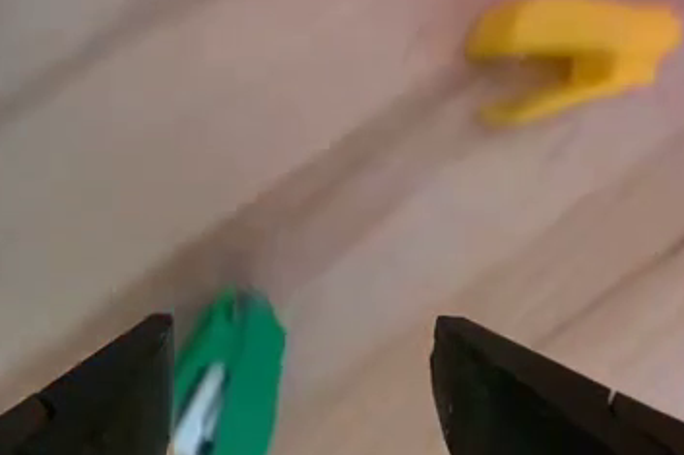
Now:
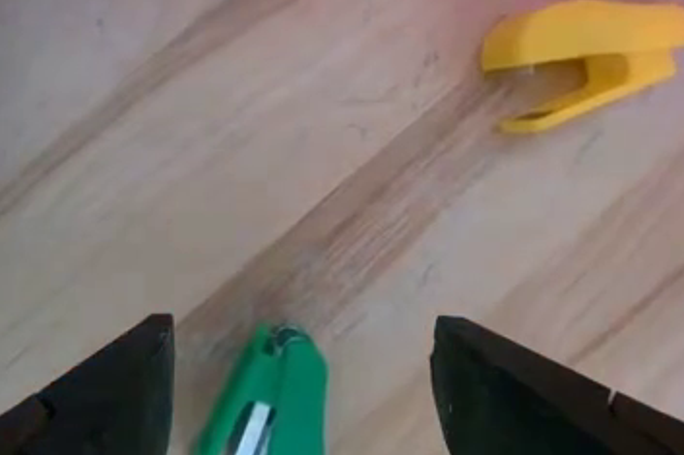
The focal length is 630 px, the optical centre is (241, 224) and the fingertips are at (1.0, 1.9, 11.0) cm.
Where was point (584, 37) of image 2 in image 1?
[575, 31]
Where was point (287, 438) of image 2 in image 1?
[240, 404]
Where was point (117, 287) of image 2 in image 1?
[78, 239]
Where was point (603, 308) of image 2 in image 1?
[566, 298]
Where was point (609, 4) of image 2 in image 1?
[603, 2]
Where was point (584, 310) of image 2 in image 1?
[547, 299]
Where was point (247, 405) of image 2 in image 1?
[203, 368]
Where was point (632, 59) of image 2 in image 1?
[617, 59]
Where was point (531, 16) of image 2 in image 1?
[526, 5]
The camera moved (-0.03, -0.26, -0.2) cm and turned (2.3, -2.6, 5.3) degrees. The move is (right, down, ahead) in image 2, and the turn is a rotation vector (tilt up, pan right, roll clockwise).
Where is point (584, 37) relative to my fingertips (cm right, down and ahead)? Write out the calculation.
In image 1: (575, 31)
Lens distortion: small, but the point shifts too little to triangulate reliably
Depth ≈ 12.9 cm
Right of the camera = (x - centre x) × depth / focal length = (584 - 241) × 12.9 / 630 = 7.0 cm
Down from the camera = (y - centre y) × depth / focal length = (37 - 224) × 12.9 / 630 = -3.8 cm
From the fingertips = (right, down, depth) - fingertips = (7.0, -3.8, 12.9) - (1.0, 1.9, 11.0) = (6.0, -5.7, 1.9) cm
If I closed now, would that point be between the fingertips? no
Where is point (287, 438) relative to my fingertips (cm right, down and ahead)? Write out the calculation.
In image 1: (240, 404)
Lens distortion: small
Corrected for the turn = (240, 404) rotated by (-2.3, 2.6, -5.3) degrees = (287, 430)
Shift in y = 430 - 438 = -8 px, too small to triangulate
Depth ≈ 13.2 cm
Right of the camera = (x - centre x) × depth / focal length = (287 - 241) × 13.2 / 630 = 1.0 cm
Down from the camera = (y - centre y) × depth / focal length = (438 - 224) × 13.2 / 630 = 4.5 cm
From the fingertips = (right, down, depth) - fingertips = (1.0, 4.5, 13.2) - (1.0, 1.9, 11.0) = (0.0, 2.6, 2.2) cm
If I closed now, would that point be between the fingertips? no
